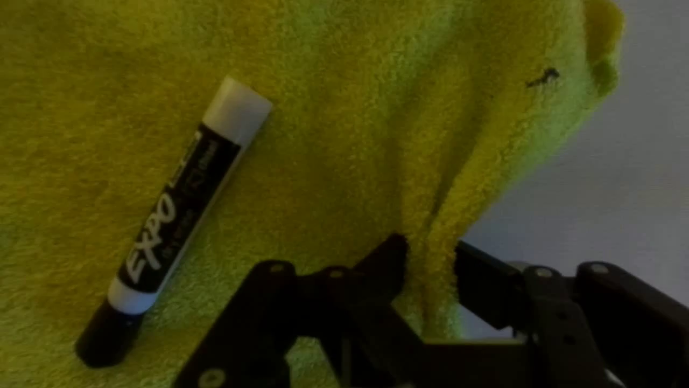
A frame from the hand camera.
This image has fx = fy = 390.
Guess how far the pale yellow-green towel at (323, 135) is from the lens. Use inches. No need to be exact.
About 6 inches.

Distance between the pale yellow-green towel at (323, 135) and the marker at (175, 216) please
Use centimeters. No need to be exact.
About 6 centimeters.

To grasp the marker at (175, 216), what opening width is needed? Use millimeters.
About 17 millimeters.

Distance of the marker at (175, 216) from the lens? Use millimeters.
About 144 millimeters.

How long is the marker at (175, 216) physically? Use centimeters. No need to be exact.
About 12 centimeters.

